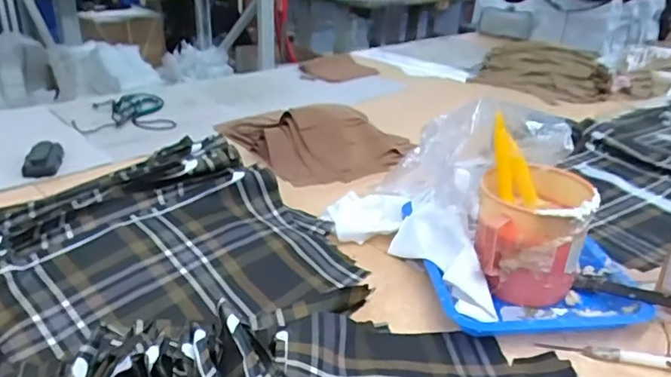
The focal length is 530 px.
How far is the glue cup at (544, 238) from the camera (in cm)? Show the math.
Endpoints: (537, 164), (537, 307)
True size ≈ 16.3 cm
Size in pixels = 307 − 164 = 143 px
Depth = focal length × true size ÷ size in pixels = 530 × 16.3 ÷ 143 = 60.4 cm
